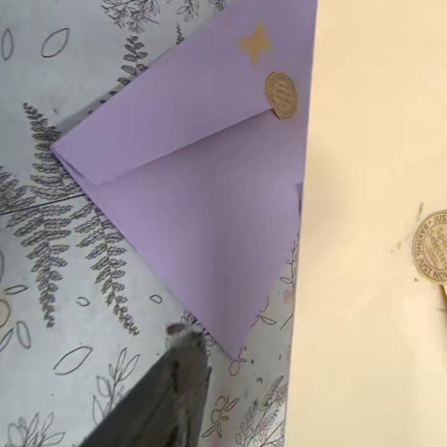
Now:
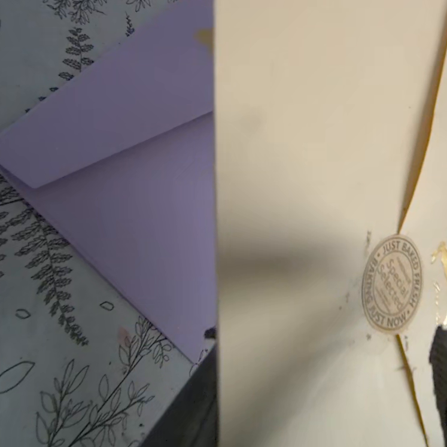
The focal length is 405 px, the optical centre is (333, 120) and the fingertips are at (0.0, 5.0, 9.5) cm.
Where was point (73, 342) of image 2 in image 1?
[126, 331]
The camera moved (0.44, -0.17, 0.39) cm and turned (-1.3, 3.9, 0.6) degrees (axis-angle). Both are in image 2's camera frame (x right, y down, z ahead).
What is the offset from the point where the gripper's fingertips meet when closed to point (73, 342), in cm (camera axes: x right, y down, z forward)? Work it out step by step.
Same point in image 1: (126, 331)
Lens distortion: small
Without the rotation = (126, 331) rotated by (1.3, -3.9, -0.6) degrees = (95, 330)
Disparity in x = 95 - 73 = 22 px
Pixels from centre = 95 - 333 = -238 px
Depth = (focal length * move right - pixels from centre * move ahead) / disparity = (405 * 0.44 - (-238) * 0.39) / 22 = (178.2 - (-92.82)) / 22 = 271.02 / 22 = 12.3 cm
Right of the camera: about -7.9 cm
Down from the camera: about 6.3 cm
From the fingertips = (right, down, depth) - fingertips = (-7.9, 6.3, 12.3) - (0.0, 5.0, 9.5) = (-7.9, 1.3, 2.8) cm
Between the fingers? no
